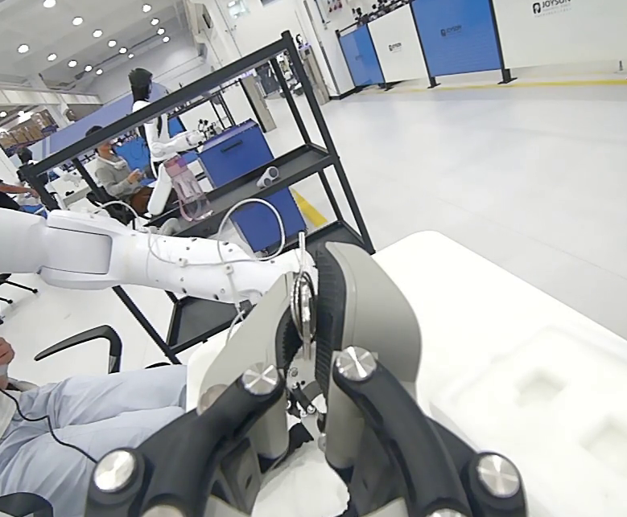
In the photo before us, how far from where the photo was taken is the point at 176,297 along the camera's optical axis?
1584mm

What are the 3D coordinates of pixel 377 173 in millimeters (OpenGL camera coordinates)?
(507, 718, -3176)

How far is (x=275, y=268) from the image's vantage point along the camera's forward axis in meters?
0.525

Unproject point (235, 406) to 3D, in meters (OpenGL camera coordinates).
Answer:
(-0.017, -0.031, -0.081)

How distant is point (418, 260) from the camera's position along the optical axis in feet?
2.493

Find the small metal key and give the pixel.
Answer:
(302, 290)

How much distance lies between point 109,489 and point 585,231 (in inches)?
74.52

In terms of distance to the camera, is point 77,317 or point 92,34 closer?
point 77,317

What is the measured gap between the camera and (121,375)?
95.1 cm

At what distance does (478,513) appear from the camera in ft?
0.203

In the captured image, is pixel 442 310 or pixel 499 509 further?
pixel 442 310

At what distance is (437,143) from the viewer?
324.5 centimetres

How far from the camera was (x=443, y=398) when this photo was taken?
0.445 m

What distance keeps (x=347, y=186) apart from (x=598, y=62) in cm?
362.3

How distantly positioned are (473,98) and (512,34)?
664mm

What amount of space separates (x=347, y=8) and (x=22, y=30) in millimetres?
4671

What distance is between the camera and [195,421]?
0.077 m

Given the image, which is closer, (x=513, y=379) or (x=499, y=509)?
(x=499, y=509)
